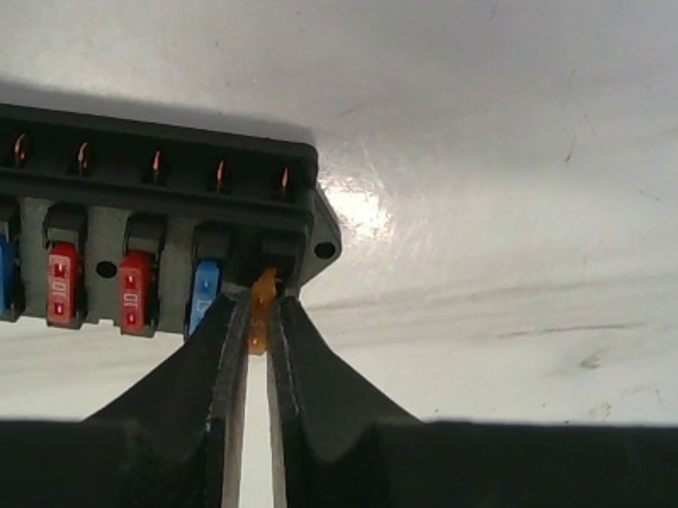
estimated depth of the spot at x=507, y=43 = 15.4 centimeters
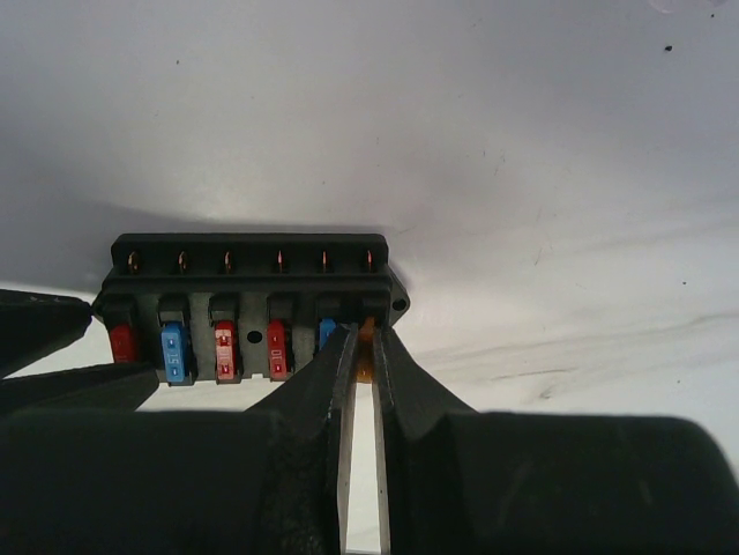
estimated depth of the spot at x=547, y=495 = 3.1 centimeters
